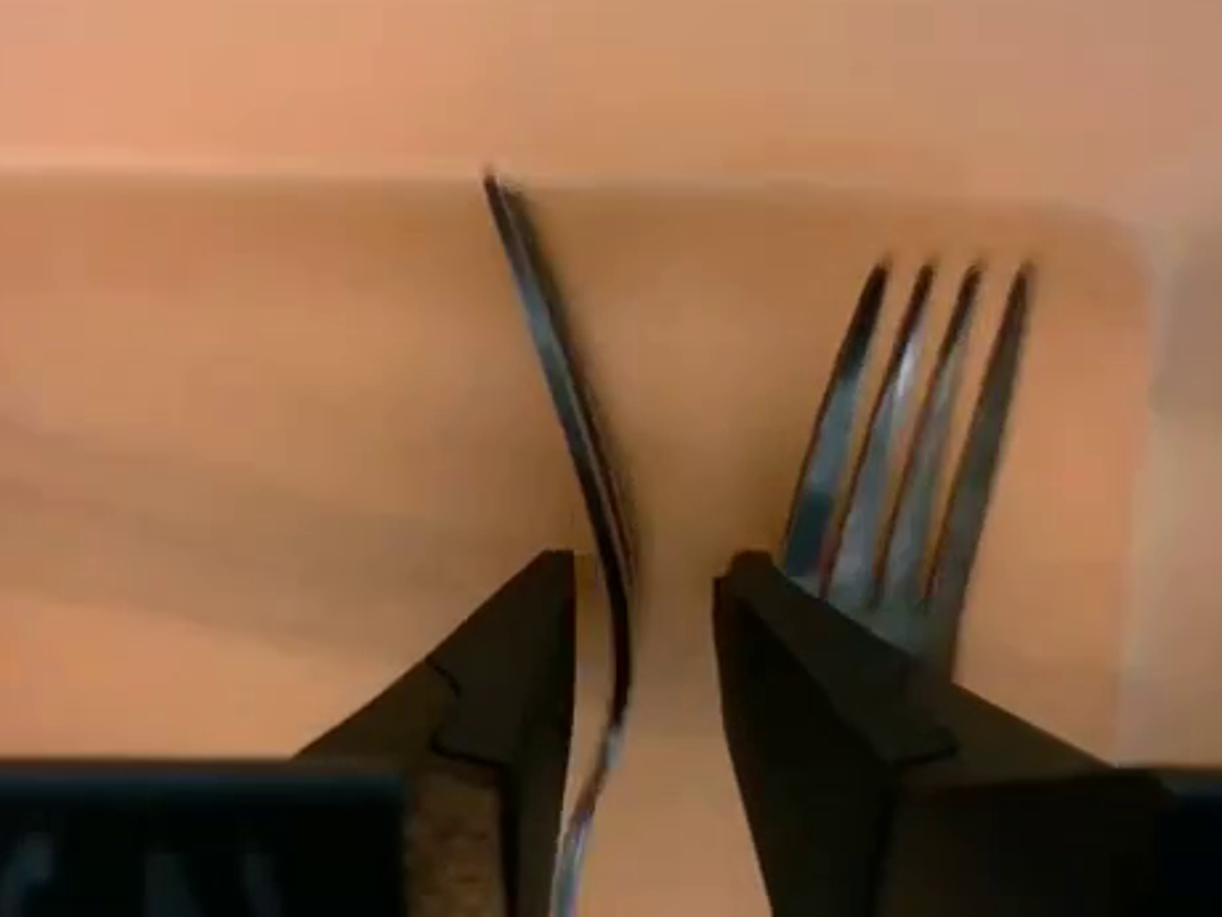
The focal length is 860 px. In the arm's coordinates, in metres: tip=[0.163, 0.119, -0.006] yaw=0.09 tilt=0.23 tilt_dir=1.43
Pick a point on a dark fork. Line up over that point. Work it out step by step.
Dark fork: at (580, 466)
Where the gripper would land: (643, 588)
Offset right in the picture: about -0.009 m
Offset up in the picture: about 0.016 m
Picture right, in the arm's axes = (cos(yaw), sin(yaw)) = (cos(0.09), sin(0.09)) = (0.996, 0.090)
Picture up, in the arm's axes = (-sin(yaw), cos(yaw)) = (-0.090, 0.996)
Move = offset right * picture right + offset up * picture up = -0.009 * (0.996, 0.090) + 0.016 * (-0.090, 0.996) = (-0.010, 0.015) m
Target = tip + move = (0.163, 0.119) + (-0.010, 0.015) = (0.153, 0.134) m
Length of the move = sqrt((-0.010)^2 + 0.015^2) = 0.018 m
Lined up to begin with (within 0.02 m)? 0.018 < 0.02, so yes
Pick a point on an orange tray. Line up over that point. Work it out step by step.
Orange tray: at (102, 439)
Where the gripper would land: (643, 588)
Offset right in the picture: about -0.068 m
Offset up in the picture: about 0.018 m
Picture right, in the arm's axes = (cos(yaw), sin(yaw)) = (cos(0.09), sin(0.09)) = (0.996, 0.090)
Picture up, in the arm's axes = (-sin(yaw), cos(yaw)) = (-0.090, 0.996)
Move = offset right * picture right + offset up * picture up = -0.068 * (0.996, 0.090) + 0.018 * (-0.090, 0.996) = (-0.069, 0.012) m
Target = tip + move = (0.163, 0.119) + (-0.069, 0.012) = (0.094, 0.131) m
Length of the move = sqrt((-0.069)^2 + 0.012^2) = 0.070 m
Lined up to begin with (within 0.02 m)? 0.070 >= 0.02, so no
